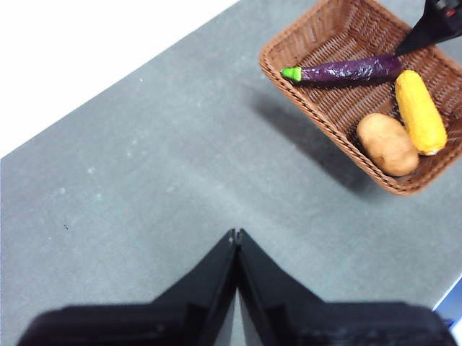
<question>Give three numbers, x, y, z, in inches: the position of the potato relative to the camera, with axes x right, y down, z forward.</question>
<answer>(7.5, -1.6, 16.5)</answer>
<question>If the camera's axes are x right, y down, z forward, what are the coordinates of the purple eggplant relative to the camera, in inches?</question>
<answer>(8.2, -6.0, 18.8)</answer>
